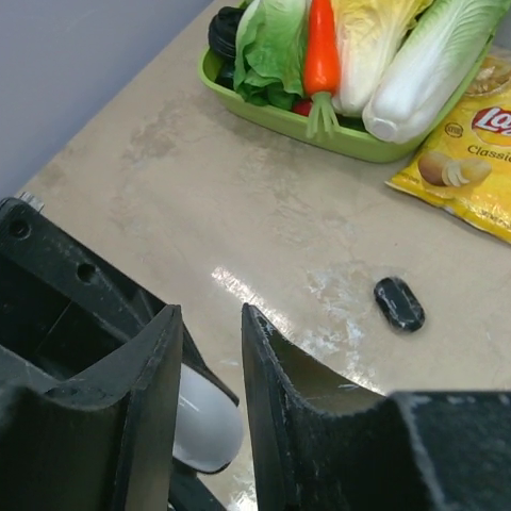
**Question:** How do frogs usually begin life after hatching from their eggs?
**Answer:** They usually begin life as tadpoles that swim in water.

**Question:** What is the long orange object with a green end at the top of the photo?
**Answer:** A carrot, possibly a toy one

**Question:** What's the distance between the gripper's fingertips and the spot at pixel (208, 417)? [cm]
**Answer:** 3.8 cm

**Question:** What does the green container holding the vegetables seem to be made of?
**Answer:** Plastic

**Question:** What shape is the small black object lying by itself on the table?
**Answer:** It is a rounded oblong, like a pill.

